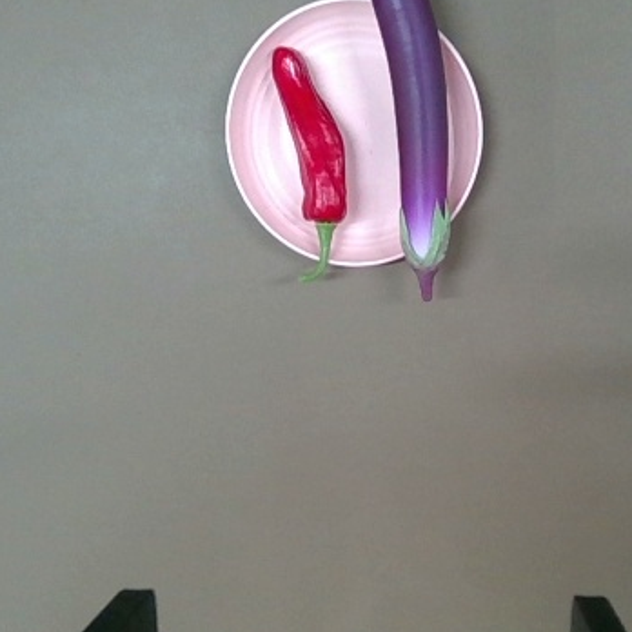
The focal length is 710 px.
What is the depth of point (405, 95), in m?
0.491
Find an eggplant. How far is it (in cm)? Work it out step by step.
Location: (413, 100)
Endpoints: (397, 118), (448, 111)
Size in pixels = √((448 - 397)² + (118 - 111)²) = 51 px
True size ≈ 3.6 cm
Depth = focal length × true size / size in pixels = 710 × 3.6 / 51 = 50.1 cm
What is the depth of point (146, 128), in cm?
56.6
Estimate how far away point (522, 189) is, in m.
0.567
